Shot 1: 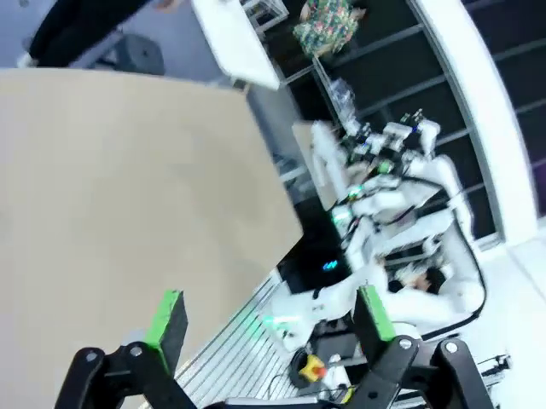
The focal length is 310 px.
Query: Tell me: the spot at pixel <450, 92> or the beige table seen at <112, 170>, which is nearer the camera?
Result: beige table seen at <112, 170>
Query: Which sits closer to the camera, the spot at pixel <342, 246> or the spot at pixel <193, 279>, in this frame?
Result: spot at pixel <193, 279>
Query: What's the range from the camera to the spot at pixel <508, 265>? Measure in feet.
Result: 9.8
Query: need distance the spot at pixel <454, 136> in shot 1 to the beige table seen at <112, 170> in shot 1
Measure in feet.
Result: 13.5
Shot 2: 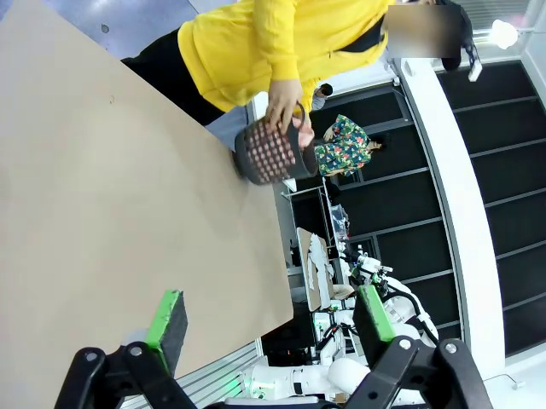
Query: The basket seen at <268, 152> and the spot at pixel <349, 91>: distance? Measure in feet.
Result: 13.0
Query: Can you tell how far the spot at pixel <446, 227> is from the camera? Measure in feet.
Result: 12.1
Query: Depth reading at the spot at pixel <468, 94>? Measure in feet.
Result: 11.7
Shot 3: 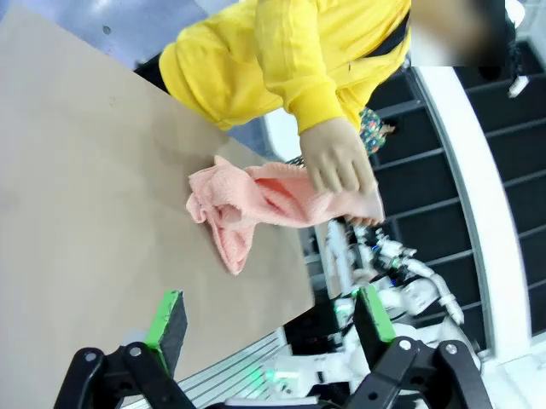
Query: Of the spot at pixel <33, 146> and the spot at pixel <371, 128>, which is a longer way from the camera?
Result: spot at pixel <371, 128>
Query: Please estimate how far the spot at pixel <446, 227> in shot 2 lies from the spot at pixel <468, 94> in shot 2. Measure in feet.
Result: 6.4
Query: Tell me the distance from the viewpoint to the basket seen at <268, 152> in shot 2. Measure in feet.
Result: 3.0
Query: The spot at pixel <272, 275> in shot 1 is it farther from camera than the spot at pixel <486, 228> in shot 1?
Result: No
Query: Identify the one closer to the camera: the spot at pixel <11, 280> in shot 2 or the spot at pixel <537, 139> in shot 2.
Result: spot at pixel <11, 280> in shot 2
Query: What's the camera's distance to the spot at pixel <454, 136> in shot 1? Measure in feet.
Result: 11.5
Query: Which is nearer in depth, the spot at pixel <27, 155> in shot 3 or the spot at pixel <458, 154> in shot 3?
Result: spot at pixel <27, 155> in shot 3
